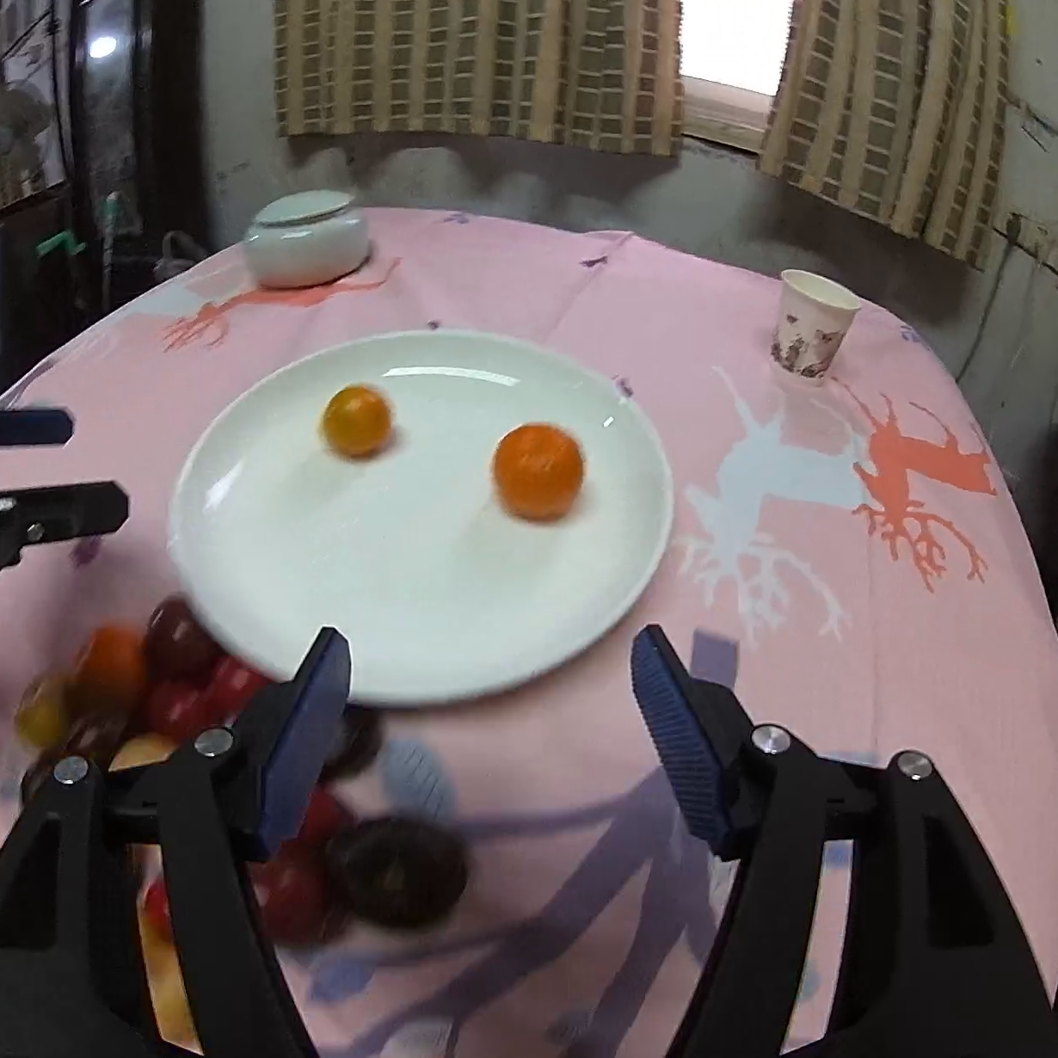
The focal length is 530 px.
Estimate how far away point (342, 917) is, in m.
0.14
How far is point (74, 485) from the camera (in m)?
0.13
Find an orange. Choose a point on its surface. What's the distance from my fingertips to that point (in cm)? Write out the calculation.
Where the fingertips would meet: at (497, 648), depth ≈ 12.9 cm
Orange: at (536, 465), depth ≈ 24.9 cm
Forward = object depth - fingertip depth = 24.9 - 12.9 = 12.0 cm
Right of the fingertips ≈ 1.9 cm
Down from the fingertips ≈ -5.4 cm
Distance = sqrt(forward^2 + right^2 + down^2) = sqrt(12.0^2 + 1.9^2 + (-5.4)^2) = 13.3 cm
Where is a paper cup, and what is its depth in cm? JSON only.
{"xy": [818, 310], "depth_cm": 33.2}
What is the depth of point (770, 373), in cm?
38.5
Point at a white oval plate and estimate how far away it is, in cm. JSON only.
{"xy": [450, 598], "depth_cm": 23.6}
